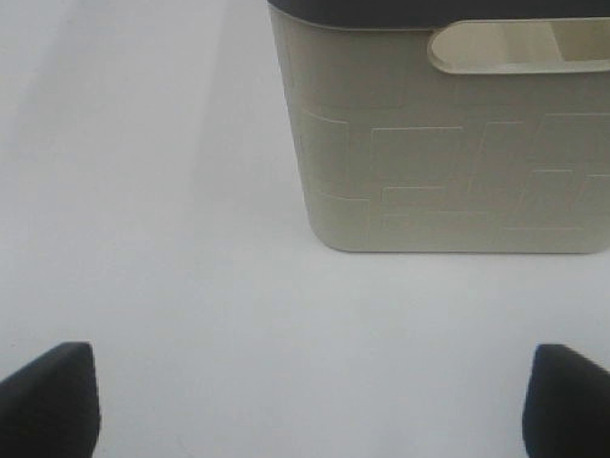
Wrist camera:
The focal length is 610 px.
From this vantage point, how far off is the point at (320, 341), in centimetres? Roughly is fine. It's 32 cm away.
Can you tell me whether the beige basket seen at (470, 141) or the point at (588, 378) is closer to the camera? Closer: the point at (588, 378)
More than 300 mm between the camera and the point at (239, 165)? Yes
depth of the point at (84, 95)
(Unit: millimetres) That's 456 mm.
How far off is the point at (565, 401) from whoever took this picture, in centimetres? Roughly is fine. The point at (565, 401) sits about 10 cm away.
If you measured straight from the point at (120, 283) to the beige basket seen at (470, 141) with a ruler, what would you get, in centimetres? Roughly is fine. Just about 21 cm.
